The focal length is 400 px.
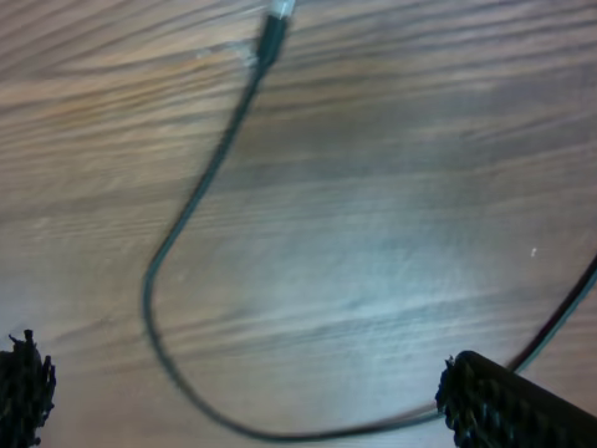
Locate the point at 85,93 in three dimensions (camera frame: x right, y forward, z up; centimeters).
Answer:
(-11.5, 20.6, 7.0)

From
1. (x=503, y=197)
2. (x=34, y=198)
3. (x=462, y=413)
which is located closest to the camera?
(x=462, y=413)

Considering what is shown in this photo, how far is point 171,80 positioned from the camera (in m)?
0.199

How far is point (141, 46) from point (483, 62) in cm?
16.0

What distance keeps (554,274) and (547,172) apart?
0.189 ft

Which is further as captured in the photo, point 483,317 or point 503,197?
point 483,317

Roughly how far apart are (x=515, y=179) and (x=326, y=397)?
18.2 centimetres

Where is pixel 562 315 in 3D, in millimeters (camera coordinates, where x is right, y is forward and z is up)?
(142, 233, -50)

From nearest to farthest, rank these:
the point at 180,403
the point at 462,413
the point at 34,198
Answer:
the point at 462,413 < the point at 34,198 < the point at 180,403

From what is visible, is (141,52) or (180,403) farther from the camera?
(180,403)

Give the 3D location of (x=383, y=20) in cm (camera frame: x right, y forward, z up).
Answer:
(3.7, 18.0, 8.9)

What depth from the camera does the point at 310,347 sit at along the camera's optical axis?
264mm

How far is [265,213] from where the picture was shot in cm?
22.6

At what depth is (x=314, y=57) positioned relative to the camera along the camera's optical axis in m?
0.189

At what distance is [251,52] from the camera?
19.0cm

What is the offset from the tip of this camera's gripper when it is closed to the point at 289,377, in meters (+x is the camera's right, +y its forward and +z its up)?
(0.003, 0.183, -0.071)

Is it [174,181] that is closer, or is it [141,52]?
[141,52]

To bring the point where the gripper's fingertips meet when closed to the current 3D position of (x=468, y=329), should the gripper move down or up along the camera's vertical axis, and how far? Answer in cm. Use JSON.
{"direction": "down", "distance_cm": 2.7}

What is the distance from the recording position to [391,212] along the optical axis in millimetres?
218

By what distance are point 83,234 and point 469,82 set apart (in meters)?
0.232

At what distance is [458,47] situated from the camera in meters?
0.182

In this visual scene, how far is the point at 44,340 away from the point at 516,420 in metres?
0.323

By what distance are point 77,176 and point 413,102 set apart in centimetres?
19.0

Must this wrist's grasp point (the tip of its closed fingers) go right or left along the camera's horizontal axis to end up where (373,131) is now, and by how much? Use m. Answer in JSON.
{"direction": "right", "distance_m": 0.046}

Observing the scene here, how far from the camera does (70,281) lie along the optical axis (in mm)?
264

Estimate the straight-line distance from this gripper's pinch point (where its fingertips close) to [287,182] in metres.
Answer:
0.135

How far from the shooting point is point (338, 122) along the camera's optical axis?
0.201 meters
